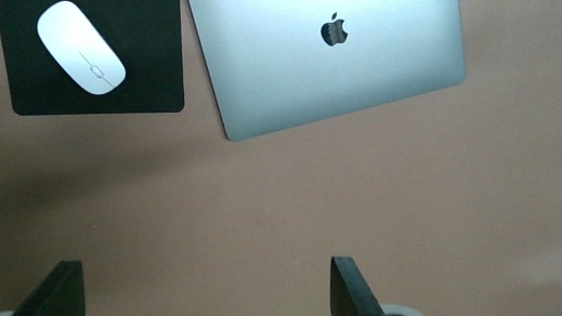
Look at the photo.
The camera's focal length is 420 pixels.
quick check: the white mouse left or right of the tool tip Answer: Left.
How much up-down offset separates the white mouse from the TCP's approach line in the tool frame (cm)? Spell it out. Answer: Twelve centimetres up.
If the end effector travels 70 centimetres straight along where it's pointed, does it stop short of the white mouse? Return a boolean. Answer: False
